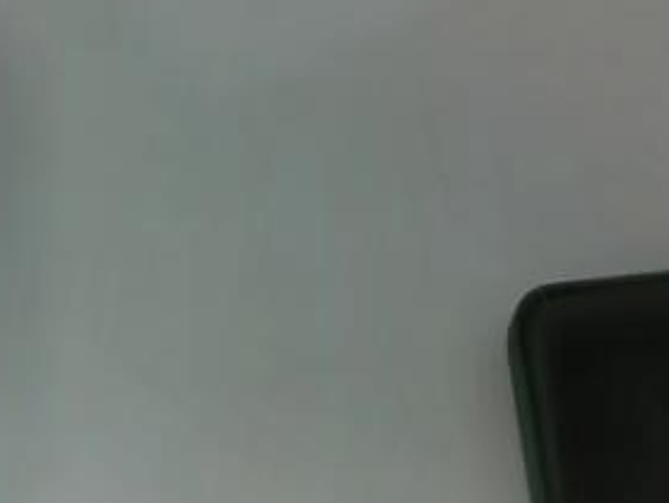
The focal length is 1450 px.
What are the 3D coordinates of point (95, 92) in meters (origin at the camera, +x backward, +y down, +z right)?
(-0.348, -0.038, -0.057)

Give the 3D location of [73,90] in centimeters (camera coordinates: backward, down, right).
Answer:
(-34.8, -3.9, -6.2)

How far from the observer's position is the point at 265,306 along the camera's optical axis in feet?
1.082

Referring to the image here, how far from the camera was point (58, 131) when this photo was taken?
1.130 ft

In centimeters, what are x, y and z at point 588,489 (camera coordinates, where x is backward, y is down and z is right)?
(-30.9, 5.0, 5.2)

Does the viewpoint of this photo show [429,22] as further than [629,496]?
Yes

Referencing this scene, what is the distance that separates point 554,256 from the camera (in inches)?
13.17

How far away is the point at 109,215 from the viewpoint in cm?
33.7

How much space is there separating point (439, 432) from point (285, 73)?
0.306 feet

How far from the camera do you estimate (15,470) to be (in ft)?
1.035

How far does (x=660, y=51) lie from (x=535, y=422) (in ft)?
0.311

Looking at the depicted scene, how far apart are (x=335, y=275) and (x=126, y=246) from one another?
49 millimetres

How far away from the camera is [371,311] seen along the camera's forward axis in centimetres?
33.0

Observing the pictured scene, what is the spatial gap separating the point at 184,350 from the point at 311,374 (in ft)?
0.096

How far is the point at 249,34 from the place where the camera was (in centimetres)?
35.3

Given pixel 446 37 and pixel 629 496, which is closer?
pixel 629 496

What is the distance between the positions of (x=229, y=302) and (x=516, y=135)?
7.6cm

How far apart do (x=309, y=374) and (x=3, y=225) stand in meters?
0.080

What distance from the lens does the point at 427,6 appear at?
1.164 feet

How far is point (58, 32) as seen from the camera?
35.3 centimetres
